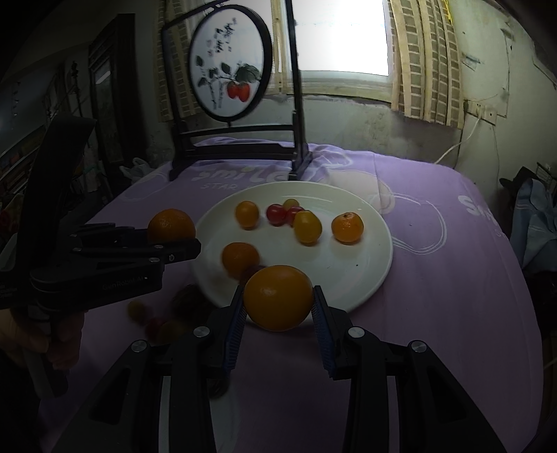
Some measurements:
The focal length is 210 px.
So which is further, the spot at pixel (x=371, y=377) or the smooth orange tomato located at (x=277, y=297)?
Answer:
The smooth orange tomato located at (x=277, y=297).
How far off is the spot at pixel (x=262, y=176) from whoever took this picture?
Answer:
44.4 centimeters.
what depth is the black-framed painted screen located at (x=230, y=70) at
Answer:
34.3 centimeters.
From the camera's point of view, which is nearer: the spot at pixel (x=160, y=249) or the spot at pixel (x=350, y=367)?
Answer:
The spot at pixel (x=350, y=367).
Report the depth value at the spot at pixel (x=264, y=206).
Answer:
34.6 centimeters.
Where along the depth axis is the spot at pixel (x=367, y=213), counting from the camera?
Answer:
28.9 centimeters.
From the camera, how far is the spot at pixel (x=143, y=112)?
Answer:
116.6 centimeters.
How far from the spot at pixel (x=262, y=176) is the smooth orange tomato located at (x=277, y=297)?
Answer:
37.8 centimeters.
